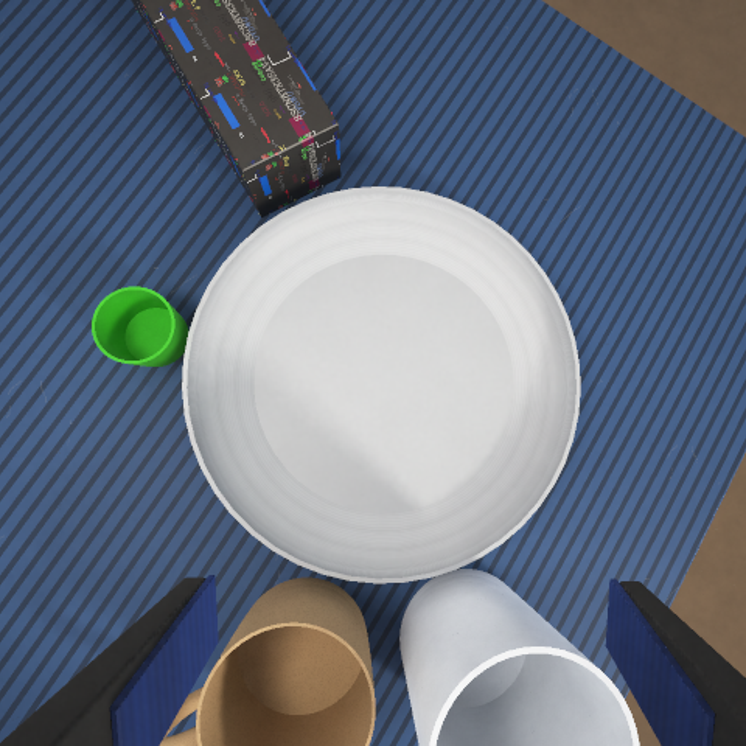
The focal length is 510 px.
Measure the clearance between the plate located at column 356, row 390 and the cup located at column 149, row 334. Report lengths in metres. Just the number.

0.006

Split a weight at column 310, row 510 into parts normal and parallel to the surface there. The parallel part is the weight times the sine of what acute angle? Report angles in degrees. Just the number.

22

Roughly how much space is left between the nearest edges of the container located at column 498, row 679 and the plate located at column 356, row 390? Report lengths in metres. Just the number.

0.008

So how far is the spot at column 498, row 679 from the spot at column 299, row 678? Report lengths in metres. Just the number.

0.132

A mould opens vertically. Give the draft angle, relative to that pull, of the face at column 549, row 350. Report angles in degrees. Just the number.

56

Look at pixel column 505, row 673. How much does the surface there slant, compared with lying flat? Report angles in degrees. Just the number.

1

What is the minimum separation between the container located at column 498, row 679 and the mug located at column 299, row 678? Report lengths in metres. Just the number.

0.019

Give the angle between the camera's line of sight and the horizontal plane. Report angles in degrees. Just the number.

83

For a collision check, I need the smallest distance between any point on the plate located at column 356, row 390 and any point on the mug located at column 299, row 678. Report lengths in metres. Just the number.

0.010

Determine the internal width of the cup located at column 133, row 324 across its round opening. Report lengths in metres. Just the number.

0.045

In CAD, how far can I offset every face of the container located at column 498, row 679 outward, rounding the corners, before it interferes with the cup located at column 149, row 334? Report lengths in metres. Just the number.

0.226

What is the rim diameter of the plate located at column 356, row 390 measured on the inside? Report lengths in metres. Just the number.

0.257

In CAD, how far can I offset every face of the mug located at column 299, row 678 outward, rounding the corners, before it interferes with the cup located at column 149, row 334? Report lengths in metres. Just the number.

0.162

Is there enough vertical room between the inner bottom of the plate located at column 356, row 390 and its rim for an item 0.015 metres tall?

Yep.

